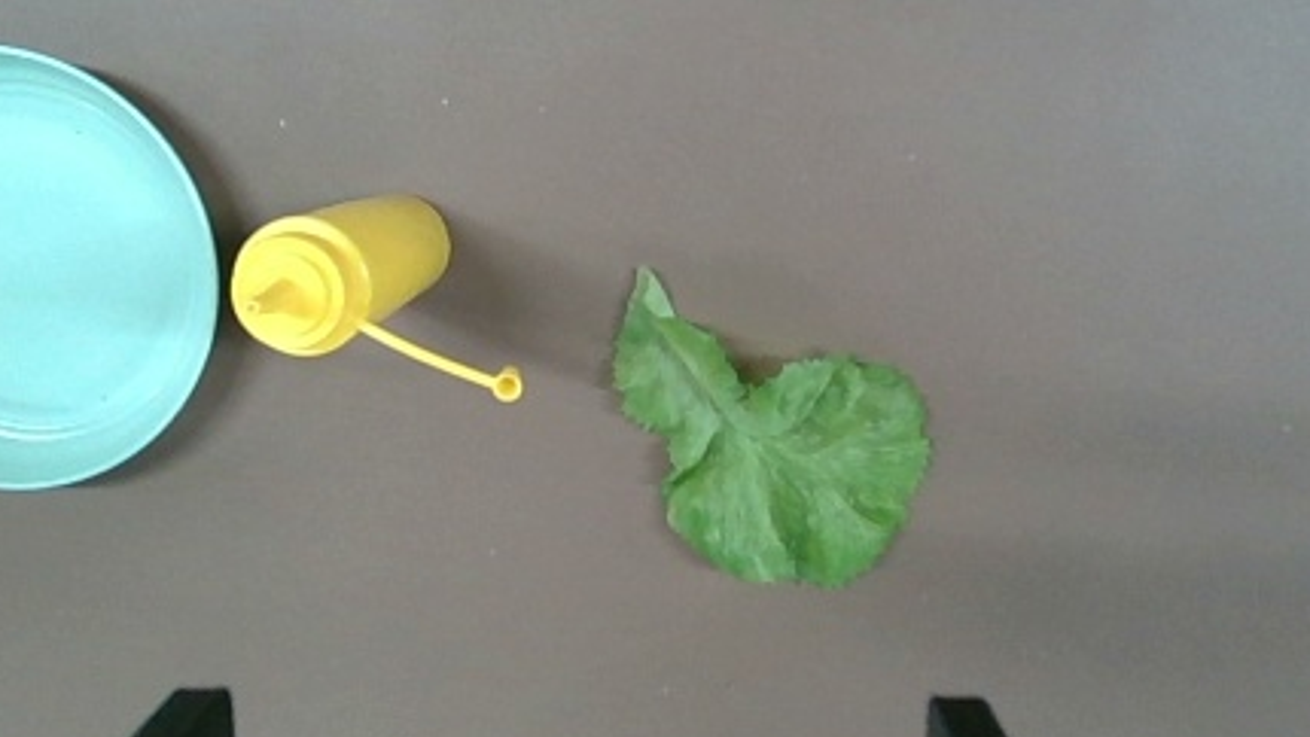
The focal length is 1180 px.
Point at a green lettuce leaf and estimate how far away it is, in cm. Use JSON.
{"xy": [799, 464], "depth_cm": 53.7}
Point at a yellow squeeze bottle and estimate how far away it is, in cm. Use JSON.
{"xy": [333, 272], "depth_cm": 38.8}
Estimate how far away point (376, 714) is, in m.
0.574
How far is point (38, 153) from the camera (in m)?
0.527
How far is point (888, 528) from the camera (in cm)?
54.3
